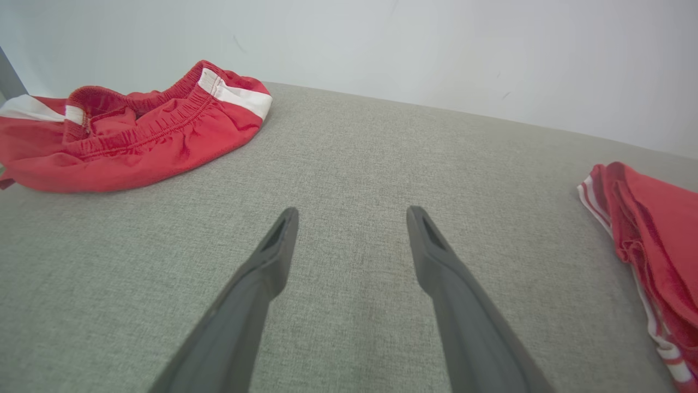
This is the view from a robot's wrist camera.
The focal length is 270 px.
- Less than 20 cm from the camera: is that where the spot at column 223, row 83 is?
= nope
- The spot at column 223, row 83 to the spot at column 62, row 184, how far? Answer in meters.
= 0.162
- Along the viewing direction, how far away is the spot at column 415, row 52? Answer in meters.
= 0.518
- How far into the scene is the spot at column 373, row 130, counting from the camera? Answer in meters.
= 0.305
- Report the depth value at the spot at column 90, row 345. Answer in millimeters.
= 134
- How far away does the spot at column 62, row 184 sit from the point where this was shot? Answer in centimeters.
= 19.1
